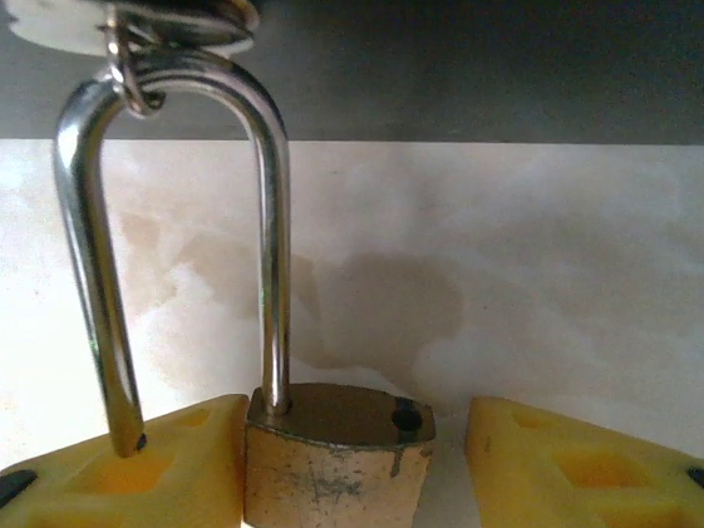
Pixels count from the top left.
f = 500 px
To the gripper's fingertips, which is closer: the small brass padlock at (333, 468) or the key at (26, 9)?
small brass padlock
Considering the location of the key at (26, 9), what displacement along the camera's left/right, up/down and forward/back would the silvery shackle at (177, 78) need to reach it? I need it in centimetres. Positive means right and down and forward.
[-0.9, -0.3, -0.9]
